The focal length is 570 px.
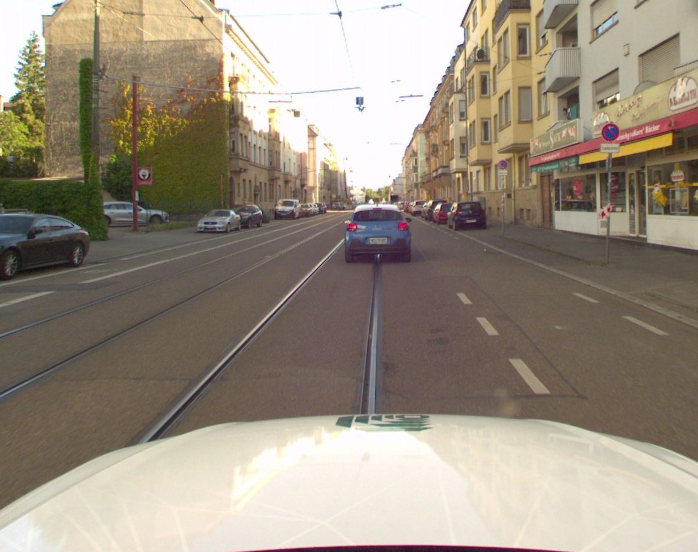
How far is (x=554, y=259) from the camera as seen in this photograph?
49.8 feet

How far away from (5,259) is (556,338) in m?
12.2

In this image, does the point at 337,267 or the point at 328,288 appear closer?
the point at 328,288

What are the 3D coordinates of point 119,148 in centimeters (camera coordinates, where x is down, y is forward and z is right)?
(-1012, 4533, -1819)

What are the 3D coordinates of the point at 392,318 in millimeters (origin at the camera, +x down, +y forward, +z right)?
(533, 7869, 607)

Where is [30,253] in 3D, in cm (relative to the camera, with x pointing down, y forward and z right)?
(-60, 1436, -772)

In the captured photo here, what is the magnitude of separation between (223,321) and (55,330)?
2.14 meters

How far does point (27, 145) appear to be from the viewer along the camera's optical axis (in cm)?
7199

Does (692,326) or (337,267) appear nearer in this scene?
(692,326)

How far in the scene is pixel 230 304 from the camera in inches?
362

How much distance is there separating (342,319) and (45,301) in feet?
18.5

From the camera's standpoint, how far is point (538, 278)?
459 inches

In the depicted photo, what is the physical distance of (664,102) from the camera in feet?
40.4

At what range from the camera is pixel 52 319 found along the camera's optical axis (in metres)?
8.59

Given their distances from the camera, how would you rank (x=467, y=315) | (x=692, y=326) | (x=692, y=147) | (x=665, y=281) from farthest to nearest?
(x=692, y=147) > (x=665, y=281) > (x=467, y=315) > (x=692, y=326)

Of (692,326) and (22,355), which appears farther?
(692,326)

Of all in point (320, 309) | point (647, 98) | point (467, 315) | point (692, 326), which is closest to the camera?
point (692, 326)

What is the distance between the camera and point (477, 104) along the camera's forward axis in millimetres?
37417

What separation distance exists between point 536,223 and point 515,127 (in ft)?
15.9

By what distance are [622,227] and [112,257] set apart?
17219 millimetres

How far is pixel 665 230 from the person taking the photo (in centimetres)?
1490

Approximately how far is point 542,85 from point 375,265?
16.4m

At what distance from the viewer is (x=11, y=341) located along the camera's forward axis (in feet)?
23.5
